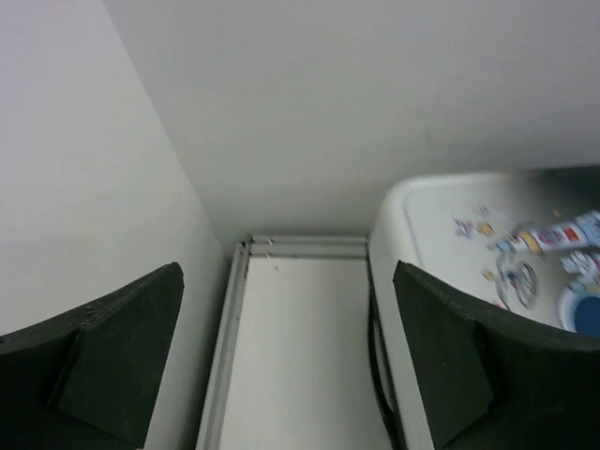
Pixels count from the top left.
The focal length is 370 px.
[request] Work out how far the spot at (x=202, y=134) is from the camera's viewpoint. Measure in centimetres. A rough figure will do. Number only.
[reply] 55
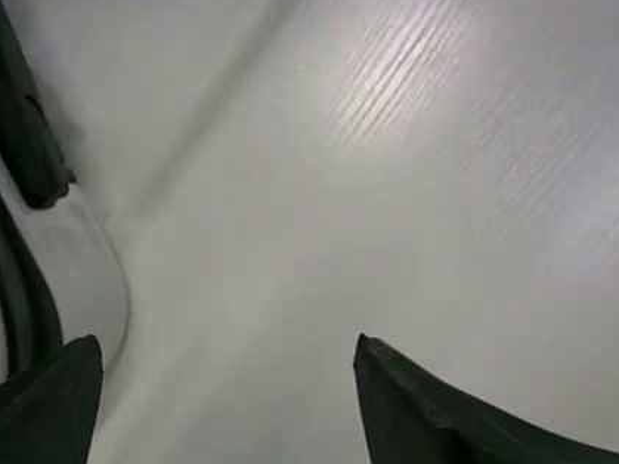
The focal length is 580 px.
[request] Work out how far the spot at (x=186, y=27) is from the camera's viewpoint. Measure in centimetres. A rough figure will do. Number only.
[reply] 30
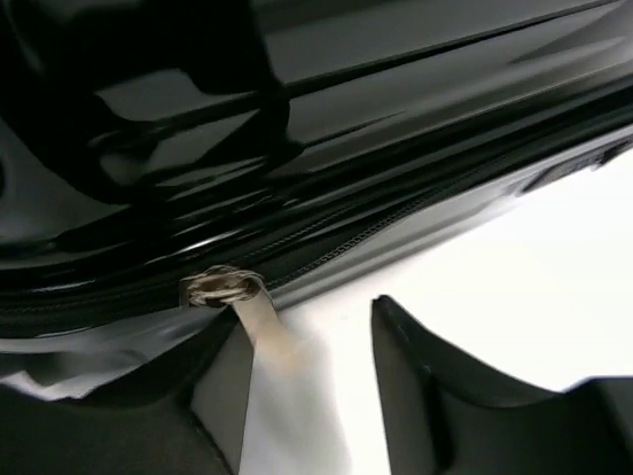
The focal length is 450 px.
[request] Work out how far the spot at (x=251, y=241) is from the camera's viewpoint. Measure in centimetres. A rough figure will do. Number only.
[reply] 11
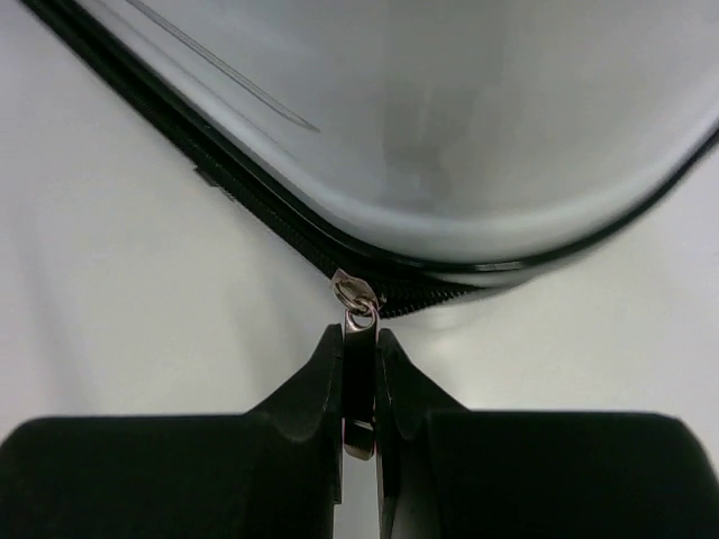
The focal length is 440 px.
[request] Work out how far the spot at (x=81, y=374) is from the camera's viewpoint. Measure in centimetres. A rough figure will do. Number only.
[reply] 25
